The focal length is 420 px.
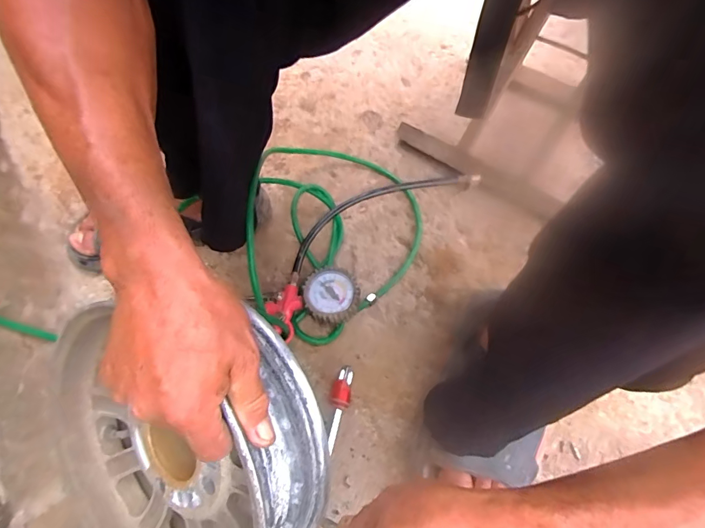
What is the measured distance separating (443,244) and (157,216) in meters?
0.463

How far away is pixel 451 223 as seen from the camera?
2.101 ft

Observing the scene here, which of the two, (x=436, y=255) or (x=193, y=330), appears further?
(x=436, y=255)

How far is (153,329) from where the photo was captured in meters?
0.229

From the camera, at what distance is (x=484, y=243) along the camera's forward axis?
62.6 cm

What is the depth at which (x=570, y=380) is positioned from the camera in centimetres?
27.2

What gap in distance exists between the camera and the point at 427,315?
0.570 metres

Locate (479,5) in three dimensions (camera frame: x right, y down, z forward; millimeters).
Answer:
(257, -527, 879)

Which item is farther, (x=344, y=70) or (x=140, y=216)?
(x=344, y=70)

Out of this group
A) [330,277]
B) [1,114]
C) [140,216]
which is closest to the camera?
[140,216]

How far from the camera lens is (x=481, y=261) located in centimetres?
61.2

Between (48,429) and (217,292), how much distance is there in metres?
0.409

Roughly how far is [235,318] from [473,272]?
0.425 m

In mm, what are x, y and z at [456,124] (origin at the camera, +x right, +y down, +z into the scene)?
(180, -246, 756)

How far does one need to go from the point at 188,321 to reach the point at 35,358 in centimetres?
43.2

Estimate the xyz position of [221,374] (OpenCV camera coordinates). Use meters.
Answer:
(-0.078, 0.066, 0.241)

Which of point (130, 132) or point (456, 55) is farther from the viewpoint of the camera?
point (456, 55)

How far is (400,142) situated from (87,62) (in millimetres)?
559

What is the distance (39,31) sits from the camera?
213 mm

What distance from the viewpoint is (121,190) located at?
223mm

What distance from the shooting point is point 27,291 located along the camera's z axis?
1.846ft

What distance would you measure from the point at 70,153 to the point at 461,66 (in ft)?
2.591

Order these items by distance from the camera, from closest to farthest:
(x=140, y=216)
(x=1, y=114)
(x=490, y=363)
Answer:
(x=140, y=216) < (x=490, y=363) < (x=1, y=114)
